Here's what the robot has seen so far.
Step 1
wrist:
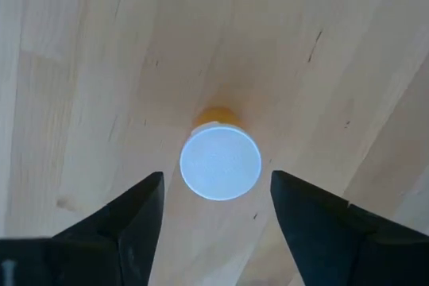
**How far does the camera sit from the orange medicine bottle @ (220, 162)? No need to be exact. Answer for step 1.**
around 142mm

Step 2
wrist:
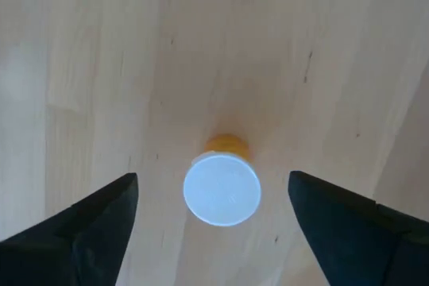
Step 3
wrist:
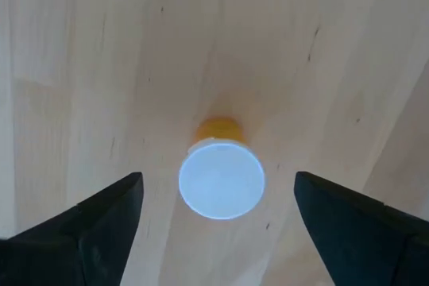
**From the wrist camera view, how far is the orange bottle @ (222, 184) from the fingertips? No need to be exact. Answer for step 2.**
around 41mm

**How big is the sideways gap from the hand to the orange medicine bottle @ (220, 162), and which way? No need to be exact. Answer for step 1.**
7mm right

